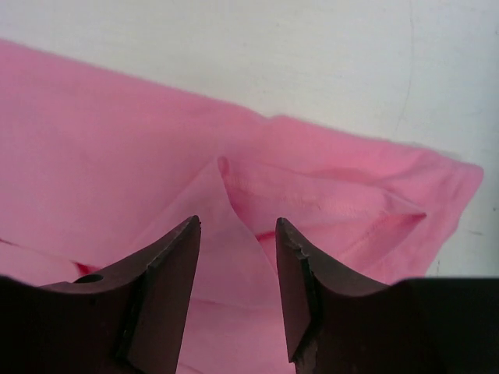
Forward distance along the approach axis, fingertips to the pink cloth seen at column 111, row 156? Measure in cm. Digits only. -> 6.7
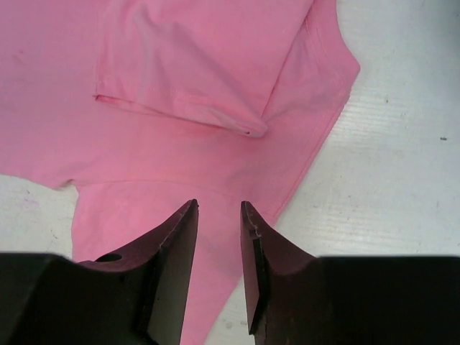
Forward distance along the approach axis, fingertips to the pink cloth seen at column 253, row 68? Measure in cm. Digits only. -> 14.0
